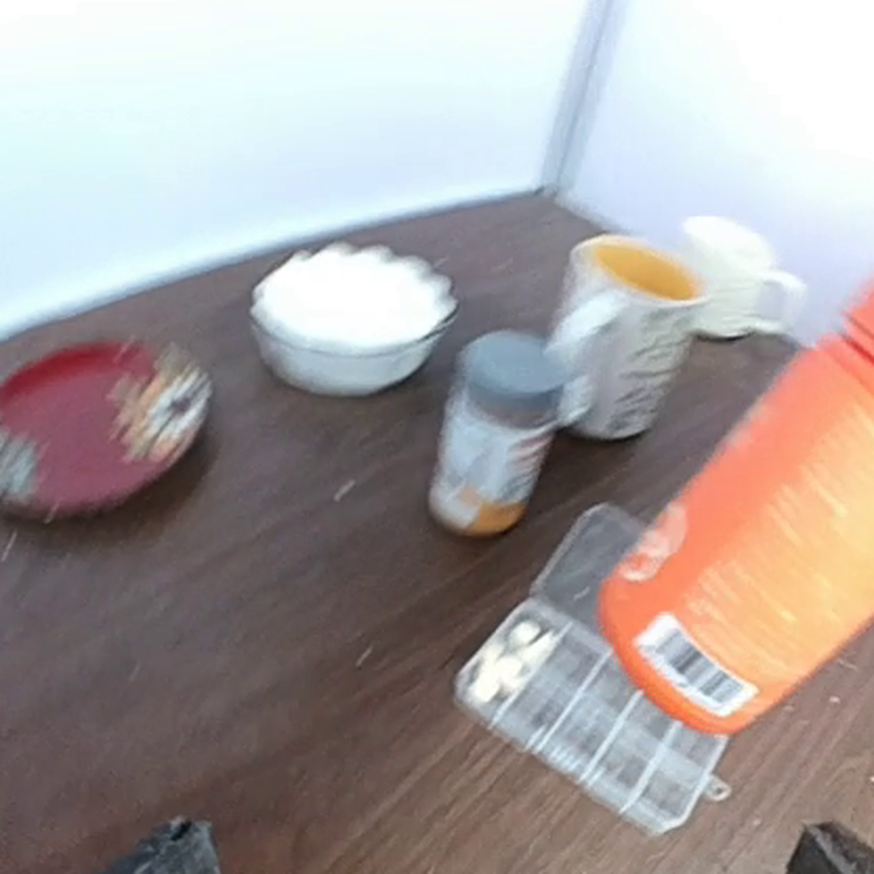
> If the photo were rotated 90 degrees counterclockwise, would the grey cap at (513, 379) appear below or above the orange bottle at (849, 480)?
Below.
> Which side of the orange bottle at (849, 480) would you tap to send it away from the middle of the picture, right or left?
Left.
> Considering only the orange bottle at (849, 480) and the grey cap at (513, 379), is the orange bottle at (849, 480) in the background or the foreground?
The foreground.
